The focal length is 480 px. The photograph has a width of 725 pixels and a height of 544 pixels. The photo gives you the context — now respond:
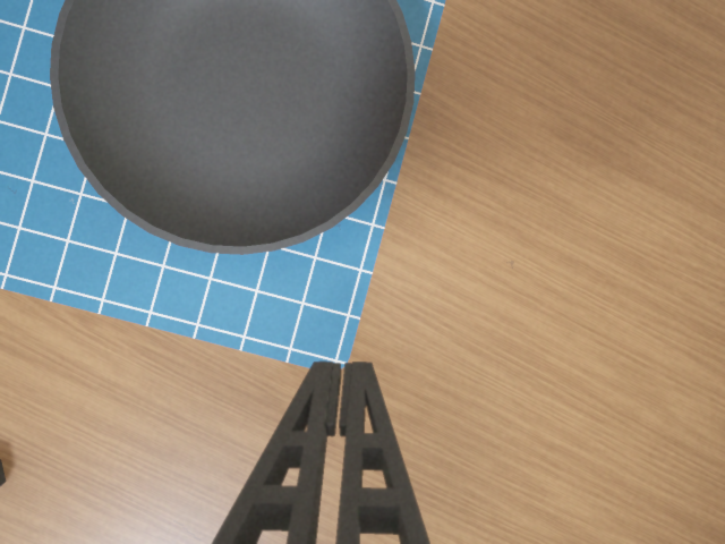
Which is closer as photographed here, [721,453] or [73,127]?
[73,127]

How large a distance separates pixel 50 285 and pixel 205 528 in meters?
0.119

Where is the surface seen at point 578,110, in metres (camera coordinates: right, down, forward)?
(0.094, -0.071, 0.210)

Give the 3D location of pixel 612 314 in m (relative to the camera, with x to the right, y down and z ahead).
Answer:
(0.109, 0.019, 0.211)

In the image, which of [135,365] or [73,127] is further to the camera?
[135,365]

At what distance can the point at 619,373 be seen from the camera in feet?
0.691

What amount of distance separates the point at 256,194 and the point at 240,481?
4.70 inches

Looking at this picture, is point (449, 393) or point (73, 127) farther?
point (449, 393)

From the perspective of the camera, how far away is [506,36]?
0.209 m

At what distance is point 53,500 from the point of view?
7.75 inches

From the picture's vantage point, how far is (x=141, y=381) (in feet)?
0.653

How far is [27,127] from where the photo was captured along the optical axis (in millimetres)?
197

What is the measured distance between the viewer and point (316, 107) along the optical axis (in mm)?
199

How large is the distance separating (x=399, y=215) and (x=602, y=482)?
0.146m

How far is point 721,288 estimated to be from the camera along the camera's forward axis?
0.214 m

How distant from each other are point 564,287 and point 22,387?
0.757 ft

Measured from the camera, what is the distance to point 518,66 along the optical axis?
209 millimetres
